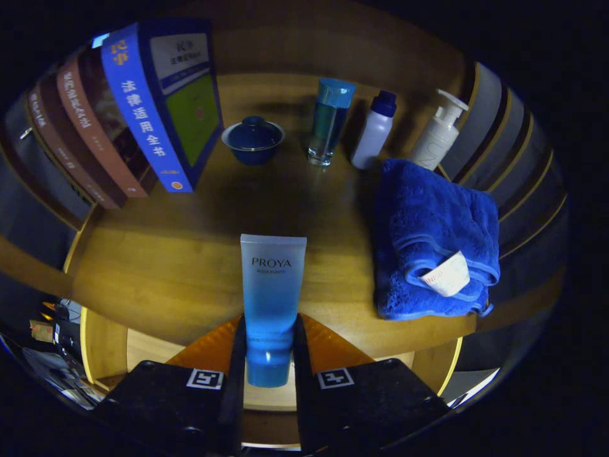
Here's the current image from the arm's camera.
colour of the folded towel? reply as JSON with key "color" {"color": "blue"}
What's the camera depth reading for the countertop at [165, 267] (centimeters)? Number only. 16.7
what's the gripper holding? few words a blue PROYA tube
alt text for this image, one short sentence Fisheye view of a gripper over a wooden surface with books, bottles and a folded towel.
